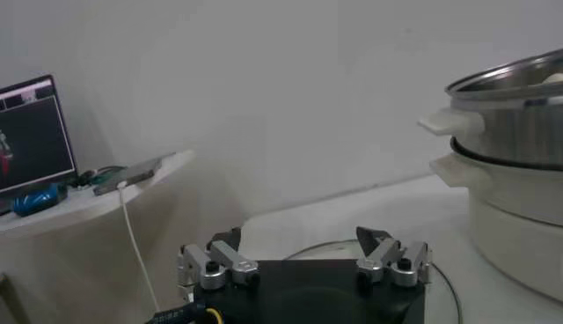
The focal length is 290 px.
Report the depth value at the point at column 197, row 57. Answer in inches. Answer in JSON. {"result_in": 26.5}
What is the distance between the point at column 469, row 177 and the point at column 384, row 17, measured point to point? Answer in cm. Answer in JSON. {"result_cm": 43.9}
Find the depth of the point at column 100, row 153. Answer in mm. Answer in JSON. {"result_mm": 773}
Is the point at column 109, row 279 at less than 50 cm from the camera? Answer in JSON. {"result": false}
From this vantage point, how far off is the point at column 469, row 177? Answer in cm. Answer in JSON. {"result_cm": 30.3}
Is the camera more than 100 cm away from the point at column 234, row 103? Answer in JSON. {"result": false}
